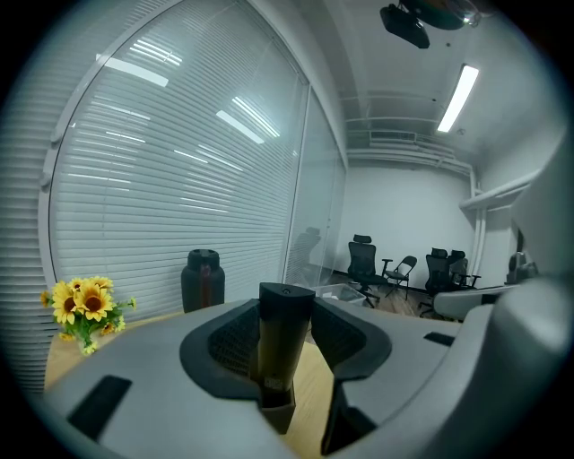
Tell me if the spot at pixel (x=356, y=160) is farther away than the spot at pixel (x=331, y=155). (yes/no)
Answer: yes
Answer this for the image: the spot at pixel (x=327, y=274) closer to the camera than the spot at pixel (x=239, y=261)? (yes/no)
Answer: no
Work out how far the spot at pixel (x=297, y=148) is from the camera's viewpoint. I need it in meters.
Answer: about 0.89 m
Range to the spot at pixel (x=378, y=264) (meters)?
Answer: about 2.55 m
Range to the spot at pixel (x=181, y=184) (meters)?
Answer: about 0.35 m
how far the spot at pixel (x=181, y=184) from the spot at pixel (x=327, y=274)
I need it in meters.
Answer: about 2.60 m
